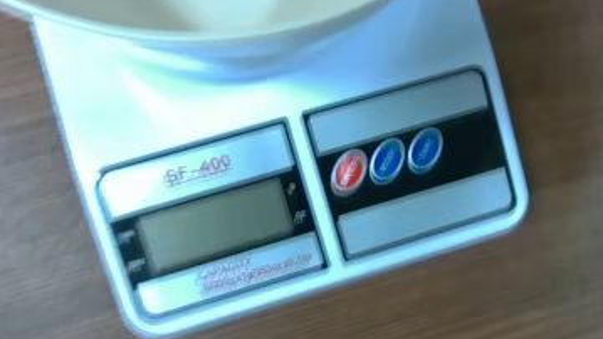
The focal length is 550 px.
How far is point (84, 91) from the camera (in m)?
0.18
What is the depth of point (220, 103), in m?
0.19
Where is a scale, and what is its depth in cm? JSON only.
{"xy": [283, 182], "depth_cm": 19.1}
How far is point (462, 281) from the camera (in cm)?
21.7
